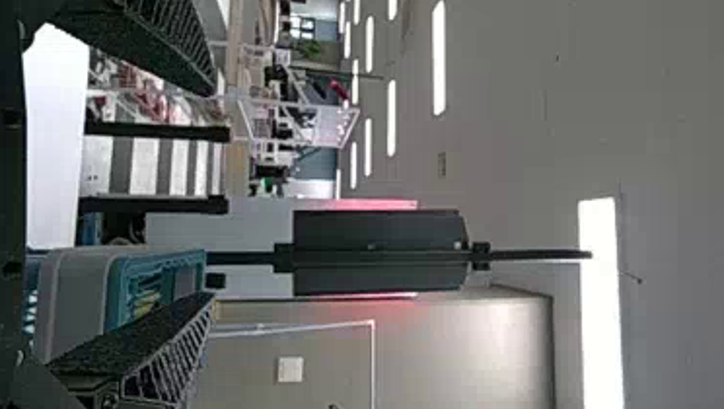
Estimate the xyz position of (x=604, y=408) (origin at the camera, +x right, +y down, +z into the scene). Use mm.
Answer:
(1193, 1003, 2035)

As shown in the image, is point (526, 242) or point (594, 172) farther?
point (526, 242)

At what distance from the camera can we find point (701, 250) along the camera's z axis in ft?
5.302

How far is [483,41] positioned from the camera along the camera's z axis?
363.4 cm

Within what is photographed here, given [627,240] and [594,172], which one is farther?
[594,172]

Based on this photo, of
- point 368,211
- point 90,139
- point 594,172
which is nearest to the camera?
point 368,211

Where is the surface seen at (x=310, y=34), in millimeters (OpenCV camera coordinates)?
(-832, -2763, 6782)

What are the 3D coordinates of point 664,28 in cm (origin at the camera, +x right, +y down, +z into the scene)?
(137.5, -80.1, 181.9)

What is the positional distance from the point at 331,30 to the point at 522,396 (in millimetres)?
6125

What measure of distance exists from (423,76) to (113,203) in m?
4.198

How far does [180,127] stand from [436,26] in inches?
150.39

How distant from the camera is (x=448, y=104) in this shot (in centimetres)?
434.4

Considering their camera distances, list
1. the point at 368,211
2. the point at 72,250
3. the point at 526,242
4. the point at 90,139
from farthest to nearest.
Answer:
the point at 526,242 → the point at 90,139 → the point at 368,211 → the point at 72,250

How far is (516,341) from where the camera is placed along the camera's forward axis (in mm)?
2484

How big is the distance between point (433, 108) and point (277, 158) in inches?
108.02

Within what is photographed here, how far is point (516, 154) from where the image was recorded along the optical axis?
301.4cm

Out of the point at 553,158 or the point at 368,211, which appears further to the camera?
the point at 553,158

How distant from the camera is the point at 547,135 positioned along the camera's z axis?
8.726ft

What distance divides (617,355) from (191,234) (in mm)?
2255

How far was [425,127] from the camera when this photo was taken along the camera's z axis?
502.3 centimetres

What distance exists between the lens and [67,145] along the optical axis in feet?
2.371

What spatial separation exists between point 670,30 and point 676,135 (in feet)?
1.586

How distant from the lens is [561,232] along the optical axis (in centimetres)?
249.1
